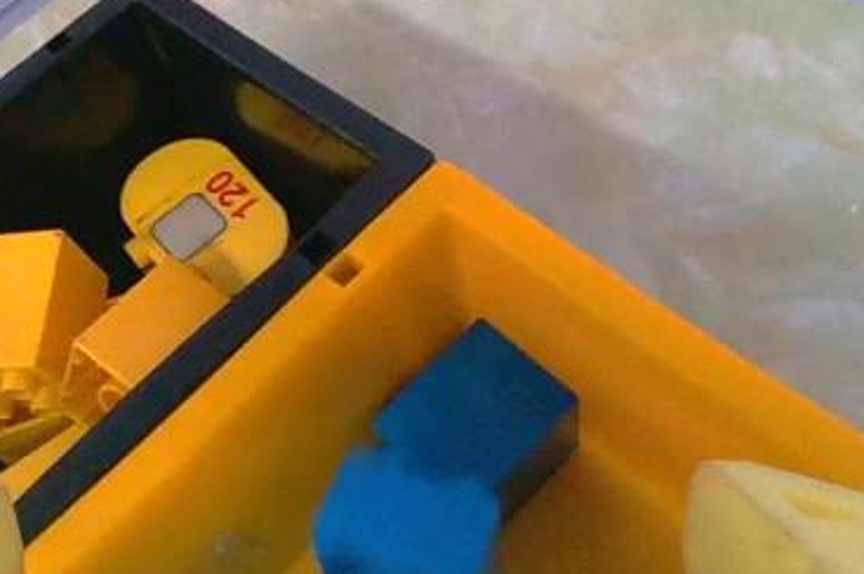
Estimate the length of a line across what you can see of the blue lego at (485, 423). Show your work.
Real size ≈ 3.9 cm
Endpoints: (424, 372), (549, 476)
Size in the image = √((549 - 424)² + (476 - 372)²) = 163 px
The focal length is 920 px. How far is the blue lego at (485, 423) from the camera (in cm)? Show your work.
Distance = focal length × real size / size in the image = 920 × 3.9 / 163 = 22.0 cm
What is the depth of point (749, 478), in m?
0.08
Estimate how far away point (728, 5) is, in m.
0.32
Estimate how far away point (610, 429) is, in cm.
21.3
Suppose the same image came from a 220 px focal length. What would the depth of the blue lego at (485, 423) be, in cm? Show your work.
Distance = focal length × real size / size in the image = 220 × 3.9 / 163 = 5.3 cm
